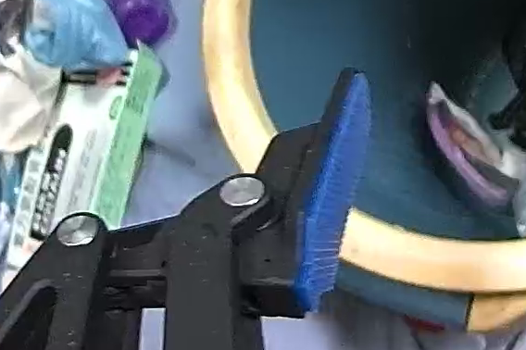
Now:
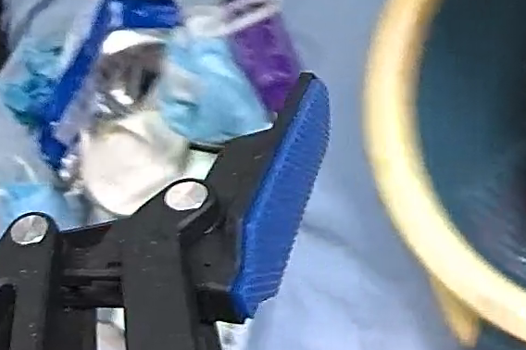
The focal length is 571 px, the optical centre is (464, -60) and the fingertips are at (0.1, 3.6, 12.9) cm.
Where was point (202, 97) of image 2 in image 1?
[57, 24]
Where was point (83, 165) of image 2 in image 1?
out of view
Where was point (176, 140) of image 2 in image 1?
[48, 72]
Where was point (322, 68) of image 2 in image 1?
out of view
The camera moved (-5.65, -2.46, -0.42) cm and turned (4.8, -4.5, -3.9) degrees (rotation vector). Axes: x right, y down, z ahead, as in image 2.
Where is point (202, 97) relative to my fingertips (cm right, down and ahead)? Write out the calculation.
Match in image 1: (57, 24)
Lens distortion: too large to triangulate
Estimated depth ≈ 22.4 cm
Right of the camera ≈ -11.4 cm
Down from the camera ≈ 6.9 cm
Offset = (right, down, depth) − fingertips = (-11.4, 6.9, 22.4) − (0.1, 3.6, 12.9) = (-11.5, 3.3, 9.5) cm
Between the fingers? no
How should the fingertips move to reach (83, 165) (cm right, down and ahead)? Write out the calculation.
Match in image 1: out of view, so can't triangulate
Estimated depth ≈ 22.5 cm
Right of the camera ≈ -19.2 cm
Down from the camera ≈ 11.4 cm
Offset = (right, down, depth) − fingertips = (-19.2, 11.4, 22.5) − (0.1, 3.6, 12.9) = (-19.3, 7.8, 9.6) cm
Between the fingers? no
